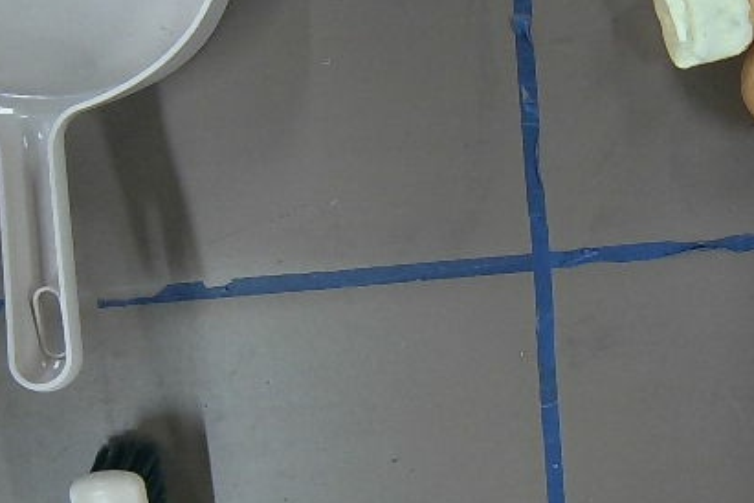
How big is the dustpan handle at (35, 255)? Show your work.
Real size ~ 13.3 cm
Edge pixels: (25, 115), (45, 390)
Size in the image = sqrt((45 - 25)**2 + (390 - 115)**2) = 276 px
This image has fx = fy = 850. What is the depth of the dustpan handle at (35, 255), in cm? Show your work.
Distance = focal length * real size / size in the image = 850 * 13.3 / 276 = 41.0 cm
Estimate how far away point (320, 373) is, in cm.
48.9
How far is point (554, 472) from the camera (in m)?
0.504
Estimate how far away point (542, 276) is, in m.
0.486
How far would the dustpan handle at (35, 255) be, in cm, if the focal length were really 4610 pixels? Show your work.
Distance = focal length * real size / size in the image = 4610 * 13.3 / 276 = 222.1 cm
